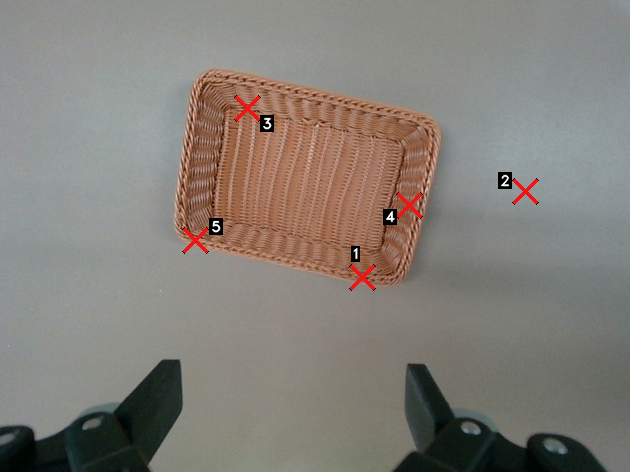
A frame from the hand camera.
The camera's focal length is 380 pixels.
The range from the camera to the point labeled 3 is 0.568 meters.
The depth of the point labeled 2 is 0.580 meters.
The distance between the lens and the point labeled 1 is 0.552 meters.
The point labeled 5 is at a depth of 0.552 meters.
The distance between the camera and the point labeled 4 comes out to 0.547 meters.
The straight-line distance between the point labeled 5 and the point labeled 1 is 0.248 meters.
